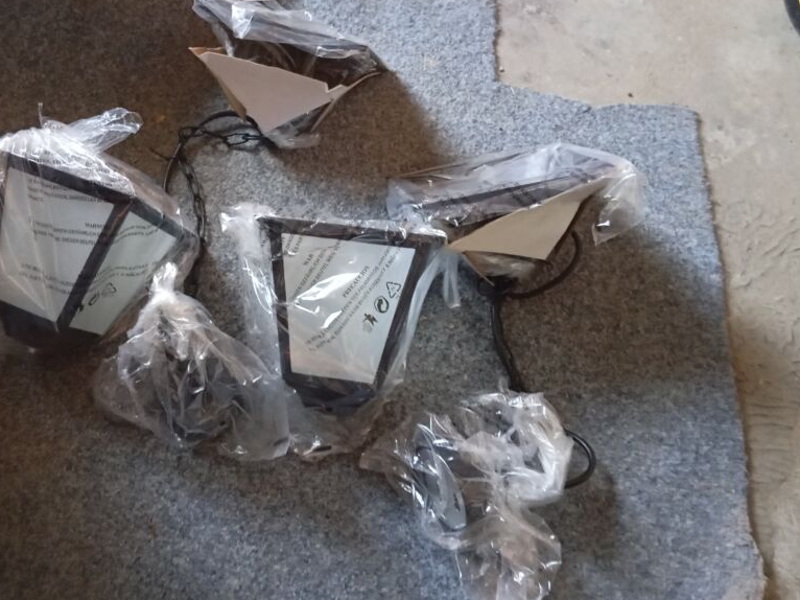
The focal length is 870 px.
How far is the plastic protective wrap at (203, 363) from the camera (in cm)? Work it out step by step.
Endpoints: (118, 344), (288, 449)
Physical span ≈ 25.7 cm
Apparent span = √((288 − 118)² + (449 − 344)²) = 200 px
Distance = focal length × physical span ÷ apparent span = 870 × 25.7 ÷ 200 = 111.8 cm
